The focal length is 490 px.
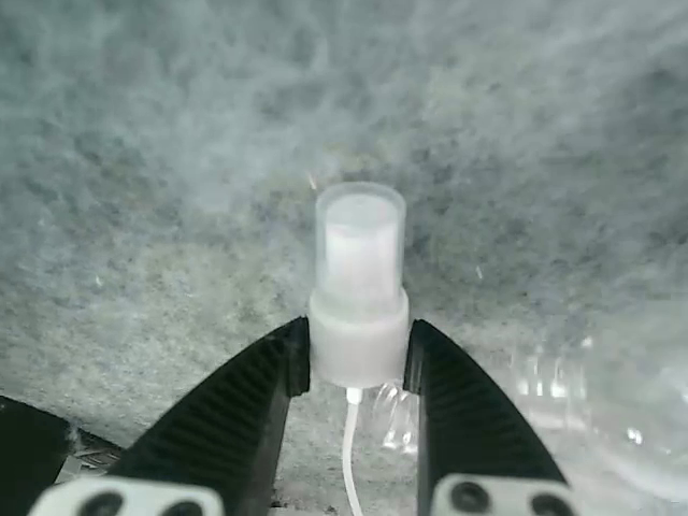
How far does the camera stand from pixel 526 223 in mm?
106

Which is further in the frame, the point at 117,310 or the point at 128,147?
the point at 117,310

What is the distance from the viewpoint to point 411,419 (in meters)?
0.18

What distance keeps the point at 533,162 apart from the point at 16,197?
0.12 m

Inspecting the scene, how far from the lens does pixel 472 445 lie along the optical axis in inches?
3.49

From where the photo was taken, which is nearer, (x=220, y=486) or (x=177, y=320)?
(x=220, y=486)

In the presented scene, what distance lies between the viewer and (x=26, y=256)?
0.448 feet

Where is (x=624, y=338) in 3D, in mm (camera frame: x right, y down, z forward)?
(76, 22, 131)

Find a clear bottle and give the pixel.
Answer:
(586, 399)

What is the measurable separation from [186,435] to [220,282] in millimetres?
51

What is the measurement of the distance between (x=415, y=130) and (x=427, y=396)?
5.5cm

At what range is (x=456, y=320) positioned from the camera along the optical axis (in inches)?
5.34

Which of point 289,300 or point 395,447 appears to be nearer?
point 289,300

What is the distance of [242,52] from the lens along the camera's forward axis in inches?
3.38

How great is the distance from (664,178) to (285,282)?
0.291 ft

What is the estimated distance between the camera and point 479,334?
0.456 feet

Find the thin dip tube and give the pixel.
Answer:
(349, 453)

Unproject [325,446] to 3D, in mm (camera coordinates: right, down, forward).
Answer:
(-7, 83, 212)

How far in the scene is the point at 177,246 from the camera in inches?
4.96
